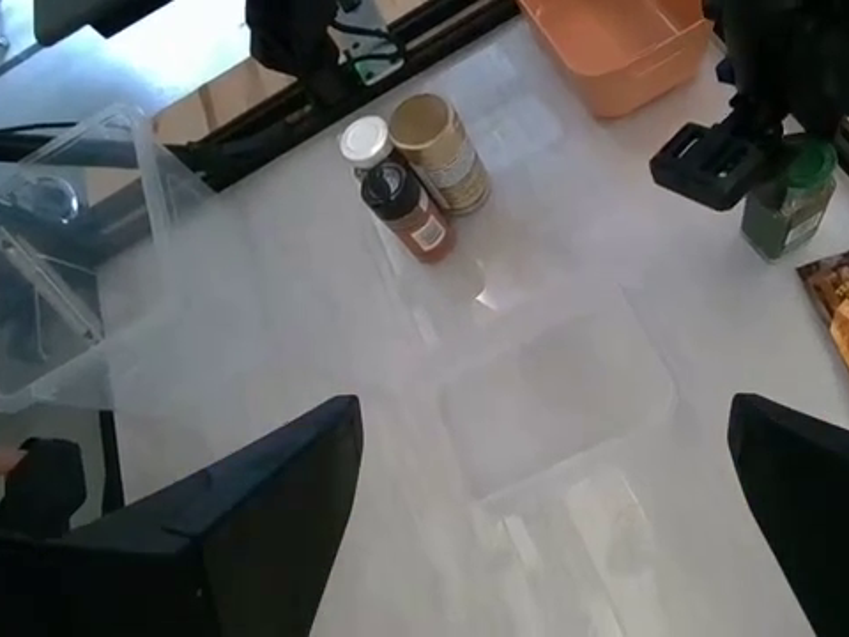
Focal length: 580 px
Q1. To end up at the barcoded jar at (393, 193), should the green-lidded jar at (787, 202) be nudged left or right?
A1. Left.

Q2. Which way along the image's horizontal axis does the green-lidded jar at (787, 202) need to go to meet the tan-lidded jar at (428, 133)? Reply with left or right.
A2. Left.

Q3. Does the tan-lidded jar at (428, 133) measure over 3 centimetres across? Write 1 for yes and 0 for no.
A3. 1

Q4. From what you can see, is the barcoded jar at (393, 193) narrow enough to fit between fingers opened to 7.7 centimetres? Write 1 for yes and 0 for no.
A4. 1

